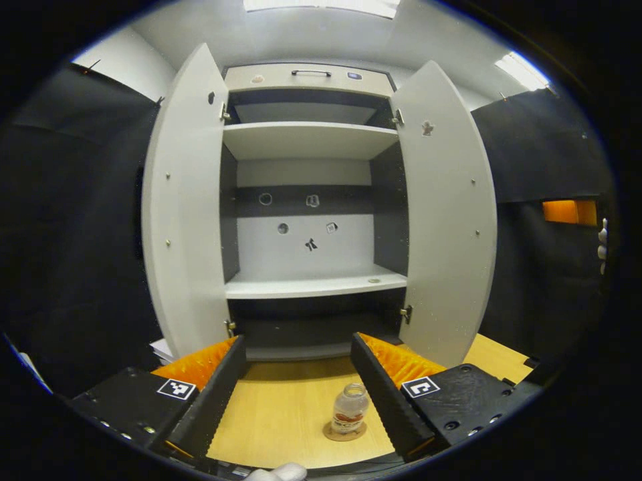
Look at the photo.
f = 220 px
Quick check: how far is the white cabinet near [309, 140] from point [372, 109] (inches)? Approx. 11 in.
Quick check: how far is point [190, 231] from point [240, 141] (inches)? Approx. 14 in.
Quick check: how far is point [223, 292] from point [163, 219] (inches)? Approx. 10 in.
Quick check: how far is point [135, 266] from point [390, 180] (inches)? Approx. 44 in.
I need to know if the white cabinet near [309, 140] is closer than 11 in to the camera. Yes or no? No.
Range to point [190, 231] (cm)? Approx. 28 cm.
